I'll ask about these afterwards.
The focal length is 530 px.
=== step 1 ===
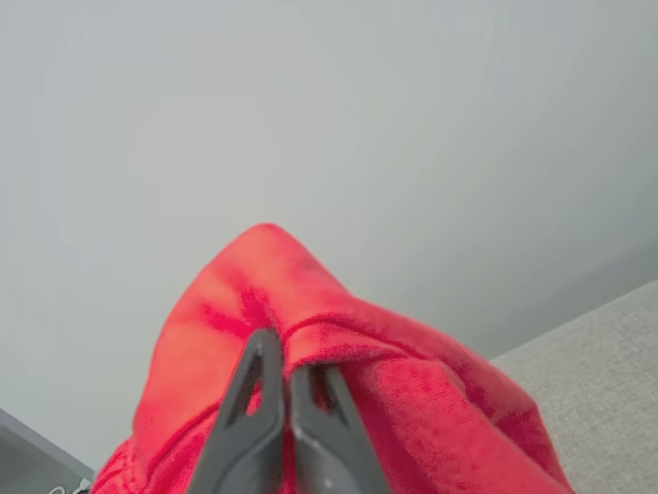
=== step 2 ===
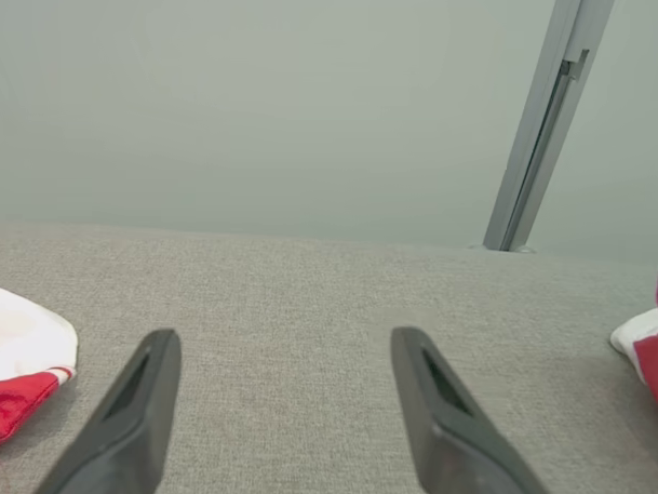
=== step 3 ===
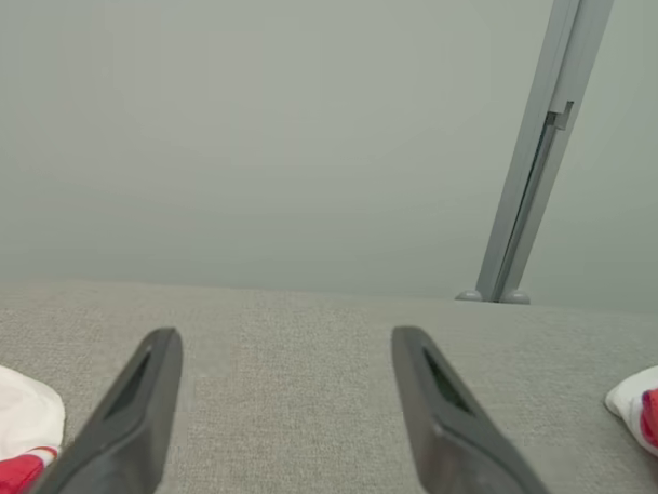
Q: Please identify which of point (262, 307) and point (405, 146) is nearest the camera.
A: point (262, 307)
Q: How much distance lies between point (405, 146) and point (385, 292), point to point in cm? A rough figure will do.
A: 20 centimetres
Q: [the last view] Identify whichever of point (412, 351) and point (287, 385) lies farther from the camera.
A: point (287, 385)
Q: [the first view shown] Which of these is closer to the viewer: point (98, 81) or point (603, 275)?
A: point (98, 81)
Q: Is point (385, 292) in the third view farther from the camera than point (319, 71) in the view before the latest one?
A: yes
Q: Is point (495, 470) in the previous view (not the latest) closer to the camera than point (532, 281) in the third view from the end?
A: yes
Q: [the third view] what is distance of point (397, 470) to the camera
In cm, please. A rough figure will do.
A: 25 centimetres
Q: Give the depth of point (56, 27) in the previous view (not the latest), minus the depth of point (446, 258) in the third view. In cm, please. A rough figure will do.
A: -13 centimetres
